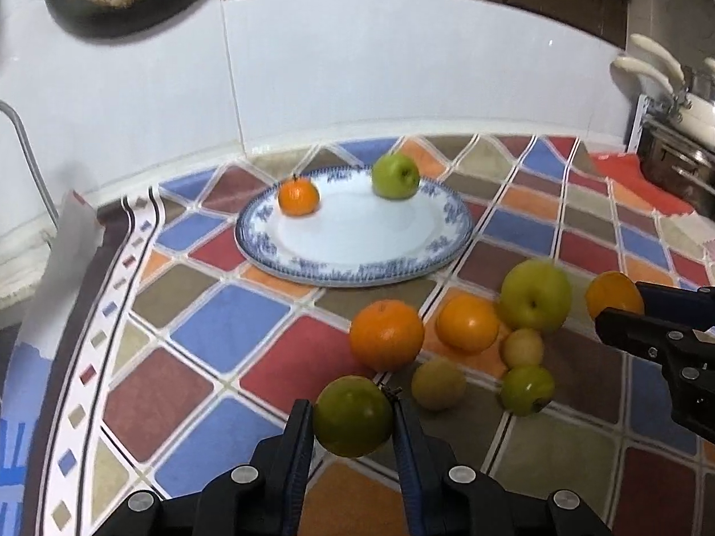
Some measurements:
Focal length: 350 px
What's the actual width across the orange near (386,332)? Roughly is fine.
The orange near (386,332) measures 4 centimetres across.
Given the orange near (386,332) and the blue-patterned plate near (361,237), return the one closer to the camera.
Between the orange near (386,332) and the blue-patterned plate near (361,237), the one that comes first in depth is the orange.
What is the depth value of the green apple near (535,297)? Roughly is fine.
The camera sees the green apple near (535,297) at a depth of 19 centimetres.
